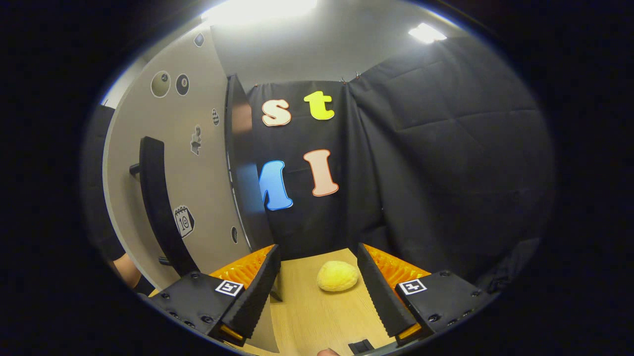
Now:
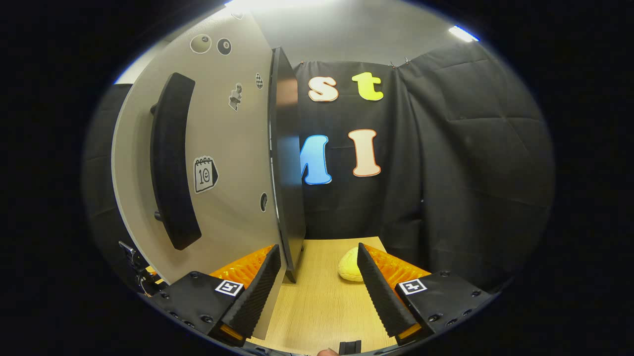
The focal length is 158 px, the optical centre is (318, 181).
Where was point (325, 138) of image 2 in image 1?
[281, 163]
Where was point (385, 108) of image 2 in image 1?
[336, 126]
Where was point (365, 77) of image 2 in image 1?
[317, 96]
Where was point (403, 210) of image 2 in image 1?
[367, 220]
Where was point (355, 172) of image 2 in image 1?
[315, 192]
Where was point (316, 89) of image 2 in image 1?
[269, 113]
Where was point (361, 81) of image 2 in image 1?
[312, 101]
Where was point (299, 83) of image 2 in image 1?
[253, 109]
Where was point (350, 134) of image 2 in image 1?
[305, 156]
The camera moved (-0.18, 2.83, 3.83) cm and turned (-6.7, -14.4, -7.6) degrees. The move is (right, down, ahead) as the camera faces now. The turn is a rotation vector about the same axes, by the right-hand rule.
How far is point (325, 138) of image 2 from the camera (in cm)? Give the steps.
Match in image 1: (281, 163)
Lens distortion: too large to triangulate
Depth ≈ 78.5 cm
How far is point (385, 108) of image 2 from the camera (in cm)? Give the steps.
Match in image 1: (336, 126)
Lens distortion: too large to triangulate
Depth ≈ 75.7 cm
